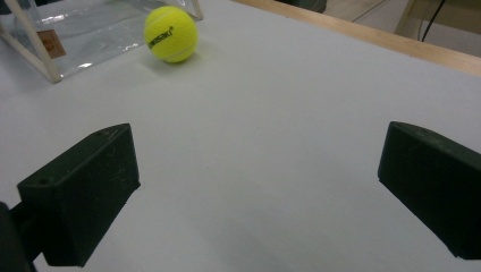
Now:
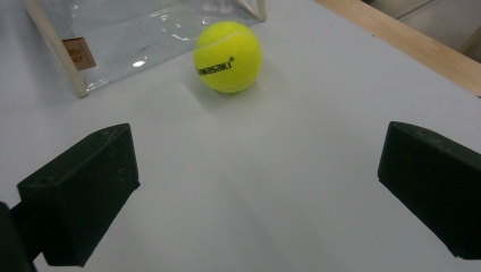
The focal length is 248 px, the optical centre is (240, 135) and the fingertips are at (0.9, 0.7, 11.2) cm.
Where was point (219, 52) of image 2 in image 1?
[161, 24]
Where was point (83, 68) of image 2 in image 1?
[55, 56]
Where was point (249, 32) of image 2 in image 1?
[182, 11]
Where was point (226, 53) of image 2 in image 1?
[166, 24]
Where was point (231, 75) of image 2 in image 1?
[173, 41]
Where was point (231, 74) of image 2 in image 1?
[173, 40]
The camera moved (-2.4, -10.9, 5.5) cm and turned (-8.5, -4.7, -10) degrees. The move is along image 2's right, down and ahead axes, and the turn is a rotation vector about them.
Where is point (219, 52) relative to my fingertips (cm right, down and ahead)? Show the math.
Match in image 1: (161, 24)
Lens distortion: small
With the camera's turn undone = (161, 24) rotated by (8.5, 4.7, 10) degrees = (202, -32)
Shift in y = -32 - 52 = -84 px
Pixels from centre = -32 - 135 = -167 px
Depth = (focal length * move down - pixels from centre * move ahead) / shift = (248 * (-10.9) - (-167) * 5.5) / (-84) = (-2703.2 - (-918.5)) / (-84) = -1784.7 / (-84) = 21.2 cm
Right of the camera = (x - centre x) * depth / focal length = (219 - 240) * 21.2 / 248 = -1.8 cm
Down from the camera = (y - centre y) * depth / focal length = (52 - 135) * 21.2 / 248 = -7.1 cm
From the fingertips = (right, down, depth) - fingertips = (-1.8, -7.1, 21.2) - (0.9, 0.7, 11.2) = (-2.7, -7.8, 10.0) cm
Between the fingers? no
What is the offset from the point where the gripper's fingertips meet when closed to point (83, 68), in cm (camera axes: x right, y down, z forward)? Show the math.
Match in image 1: (55, 56)
Lens distortion: small
With the camera's turn undone = (55, 56) rotated by (8.5, 4.7, 10) degrees = (93, -12)
Shift in y = -12 - 68 = -80 px
Pixels from centre = -12 - 135 = -147 px
Depth = (focal length * move down - pixels from centre * move ahead) / shift = (248 * (-10.9) - (-147) * 5.5) / (-80) = (-2703.2 - (-808.5)) / (-80) = -1894.7 / (-80) = 23.7 cm
Right of the camera: about -15.2 cm
Down from the camera: about -6.5 cm
From the fingertips = (right, down, depth) - fingertips = (-15.2, -6.5, 23.7) - (0.9, 0.7, 11.2) = (-16.1, -7.2, 12.5) cm
Between the fingers? no
